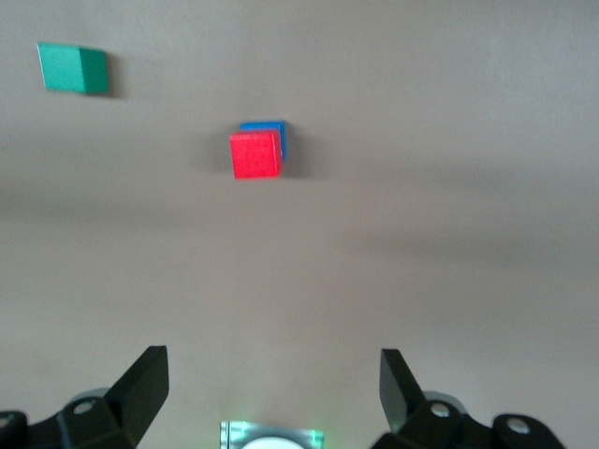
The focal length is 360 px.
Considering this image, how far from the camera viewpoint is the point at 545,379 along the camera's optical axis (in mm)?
607

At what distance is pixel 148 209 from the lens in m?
0.528

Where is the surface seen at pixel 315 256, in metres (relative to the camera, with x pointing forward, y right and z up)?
(0.543, 0.021, -0.046)

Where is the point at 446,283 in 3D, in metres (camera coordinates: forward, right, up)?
(0.550, 0.221, -0.088)

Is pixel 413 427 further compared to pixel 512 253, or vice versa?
pixel 512 253

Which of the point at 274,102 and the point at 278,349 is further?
the point at 278,349

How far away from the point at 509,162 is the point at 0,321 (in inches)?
33.17

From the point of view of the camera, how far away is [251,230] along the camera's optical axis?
0.533 metres

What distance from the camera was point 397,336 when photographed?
589 mm

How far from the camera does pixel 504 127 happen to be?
46.3cm

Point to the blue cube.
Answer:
(280,127)

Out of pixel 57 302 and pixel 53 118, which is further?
pixel 57 302

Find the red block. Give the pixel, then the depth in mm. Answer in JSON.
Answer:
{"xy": [255, 155], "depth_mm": 386}

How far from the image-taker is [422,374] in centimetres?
61.5

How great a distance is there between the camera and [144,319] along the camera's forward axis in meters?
0.601

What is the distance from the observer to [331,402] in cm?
64.8

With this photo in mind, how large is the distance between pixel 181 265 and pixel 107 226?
12.3 cm

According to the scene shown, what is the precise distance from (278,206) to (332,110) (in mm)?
150

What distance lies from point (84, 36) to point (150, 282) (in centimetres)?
35.1
